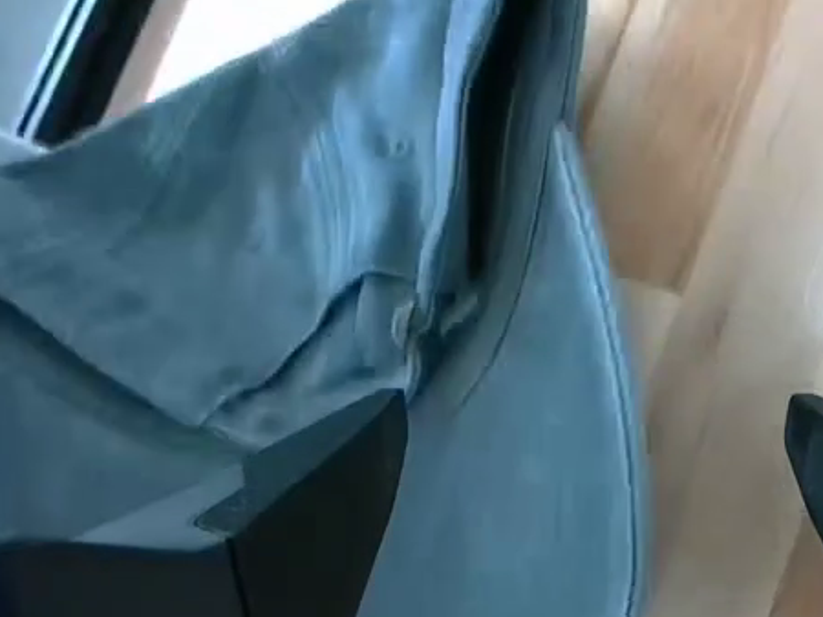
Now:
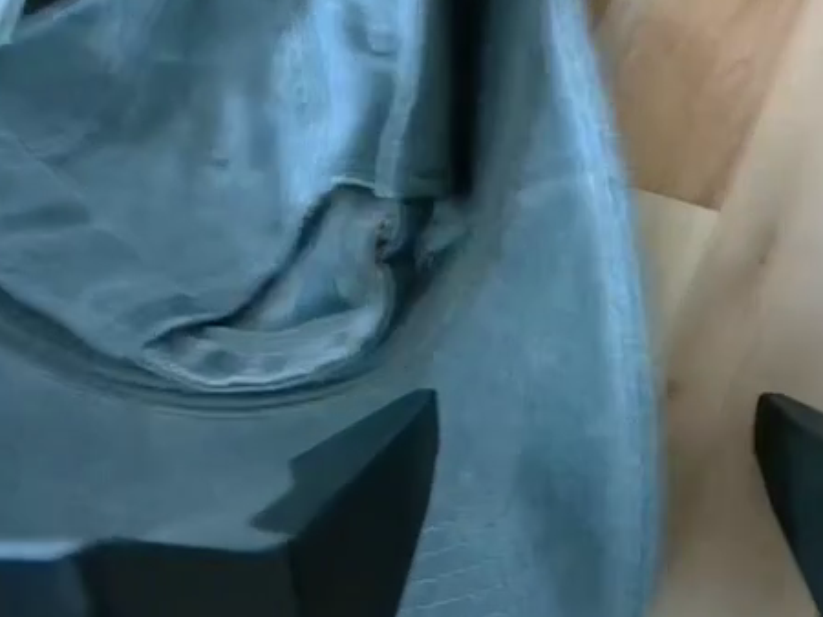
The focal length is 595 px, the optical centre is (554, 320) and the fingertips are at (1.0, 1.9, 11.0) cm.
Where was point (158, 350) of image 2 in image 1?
[220, 418]
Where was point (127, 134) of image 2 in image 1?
[168, 224]
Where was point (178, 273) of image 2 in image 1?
[224, 346]
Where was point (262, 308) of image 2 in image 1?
[295, 374]
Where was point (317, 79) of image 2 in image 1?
[342, 176]
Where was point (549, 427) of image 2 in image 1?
[556, 477]
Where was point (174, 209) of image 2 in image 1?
[216, 288]
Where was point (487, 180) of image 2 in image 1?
[498, 270]
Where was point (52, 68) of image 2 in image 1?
[105, 167]
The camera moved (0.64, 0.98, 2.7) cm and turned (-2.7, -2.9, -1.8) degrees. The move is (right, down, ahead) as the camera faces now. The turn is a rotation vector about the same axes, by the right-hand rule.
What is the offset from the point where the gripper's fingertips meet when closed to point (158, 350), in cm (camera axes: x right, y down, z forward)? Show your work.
Same point in image 1: (220, 418)
Lens distortion: small
Corrected for the turn = (220, 418) rotated by (2.7, 2.9, 1.8) degrees = (258, 377)
Parallax in x = 258 − 158 = 100 px
Pixels from centre = 258 − 554 = -296 px
Depth = (focal length × move right − pixels from centre × move ahead) / parallax = (595 × 0.64 − (-296) × 2.7) / 100 = (380.8 − (-799.2)) / 100 = 1180 / 100 = 11.8 cm
Right of the camera = (x − centre x) × depth / focal length = (158 − 554) × 11.8 / 595 = -7.9 cm
Down from the camera = (y − centre y) × depth / focal length = (350 − 320) × 11.8 / 595 = 0.6 cm
Offset = (right, down, depth) − fingertips = (-7.9, 0.6, 11.8) − (1.0, 1.9, 11.0) = (-8.9, -1.3, 0.8) cm
Would the fingertips close on that exact spot? no
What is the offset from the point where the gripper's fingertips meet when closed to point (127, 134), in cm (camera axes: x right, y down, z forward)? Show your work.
Same point in image 1: (168, 224)
Lens distortion: small
Corrected for the turn = (168, 224) rotated by (2.7, 2.9, 1.8) degrees = (210, 187)
Parallax in x = 210 − 127 = 83 px
Pixels from centre = 210 − 554 = -344 px
Depth = (focal length × move right − pixels from centre × move ahead) / parallax = (595 × 0.64 − (-344) × 2.7) / 83 = (380.8 − (-928.8)) / 83 = 1309.6 / 83 = 15.8 cm
Right of the camera ≈ -11.5 cm
Down from the camera ≈ -5.0 cm
Offset = (right, down, depth) − fingertips = (-11.5, -5.0, 15.8) − (1.0, 1.9, 11.0) = (-12.5, -6.9, 4.8) cm
Would the fingertips close on that exact spot? no
